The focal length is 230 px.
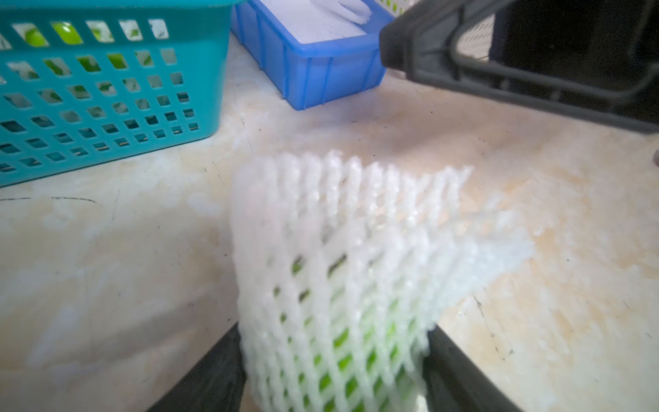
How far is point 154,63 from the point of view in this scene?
0.114 m

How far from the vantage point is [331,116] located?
0.758 feet

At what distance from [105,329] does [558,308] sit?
0.965 feet

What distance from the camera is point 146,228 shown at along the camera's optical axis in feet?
0.471

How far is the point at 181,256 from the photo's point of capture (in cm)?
14.0

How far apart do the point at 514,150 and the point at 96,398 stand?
382mm

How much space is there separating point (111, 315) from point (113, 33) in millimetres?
124

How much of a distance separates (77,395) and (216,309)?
61 millimetres

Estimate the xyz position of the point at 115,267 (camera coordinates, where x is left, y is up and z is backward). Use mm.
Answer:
(123, -34, -131)

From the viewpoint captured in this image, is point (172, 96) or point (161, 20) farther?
point (172, 96)

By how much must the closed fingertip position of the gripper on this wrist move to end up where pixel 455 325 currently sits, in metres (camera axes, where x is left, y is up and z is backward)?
(-0.082, -0.026, -0.059)

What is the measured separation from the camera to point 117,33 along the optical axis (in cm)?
9.6

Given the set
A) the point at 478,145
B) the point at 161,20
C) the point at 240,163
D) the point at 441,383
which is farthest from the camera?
the point at 478,145

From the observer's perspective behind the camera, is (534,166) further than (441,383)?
Yes

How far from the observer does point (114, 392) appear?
4.18 inches

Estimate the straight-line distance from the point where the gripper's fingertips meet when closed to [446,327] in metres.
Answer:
0.097

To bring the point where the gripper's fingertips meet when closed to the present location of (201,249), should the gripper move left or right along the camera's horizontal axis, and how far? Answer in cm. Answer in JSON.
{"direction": "left", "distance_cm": 8.2}

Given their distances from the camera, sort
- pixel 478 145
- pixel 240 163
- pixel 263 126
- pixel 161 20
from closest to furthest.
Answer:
1. pixel 161 20
2. pixel 240 163
3. pixel 263 126
4. pixel 478 145

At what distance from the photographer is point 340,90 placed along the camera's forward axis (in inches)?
9.28

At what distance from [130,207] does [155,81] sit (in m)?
0.076

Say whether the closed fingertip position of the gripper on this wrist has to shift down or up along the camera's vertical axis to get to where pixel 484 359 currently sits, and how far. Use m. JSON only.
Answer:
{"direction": "down", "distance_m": 0.042}

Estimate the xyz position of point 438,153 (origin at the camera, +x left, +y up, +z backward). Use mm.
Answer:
(-107, 47, -236)

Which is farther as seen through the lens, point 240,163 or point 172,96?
point 240,163

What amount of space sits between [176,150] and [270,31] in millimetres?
119

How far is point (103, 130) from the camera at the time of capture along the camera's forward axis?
5.22 inches

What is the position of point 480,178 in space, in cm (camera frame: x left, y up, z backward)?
(-14.7, 2.3, -23.2)

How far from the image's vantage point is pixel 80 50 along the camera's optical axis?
9.5 cm
